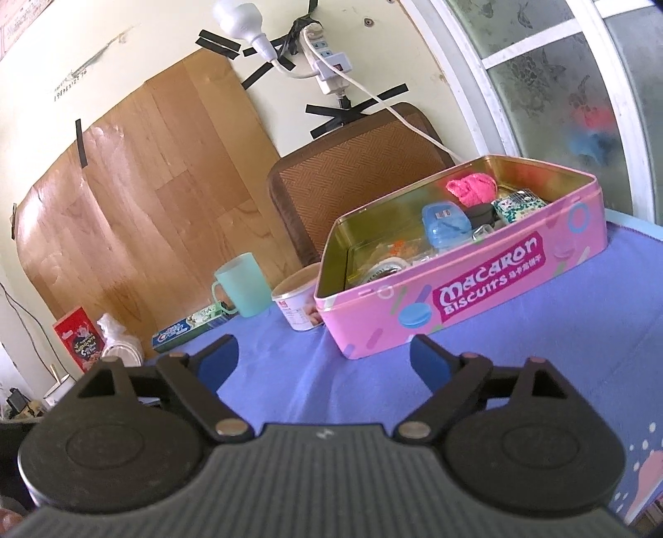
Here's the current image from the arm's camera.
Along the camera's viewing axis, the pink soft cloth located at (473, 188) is 43.0cm out.
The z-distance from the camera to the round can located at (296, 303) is 37.2cm.
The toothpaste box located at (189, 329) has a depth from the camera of 58.9cm.
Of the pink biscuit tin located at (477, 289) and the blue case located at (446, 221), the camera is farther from the blue case.
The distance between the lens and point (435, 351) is 10.5cm.
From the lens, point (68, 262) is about 59.2cm away.
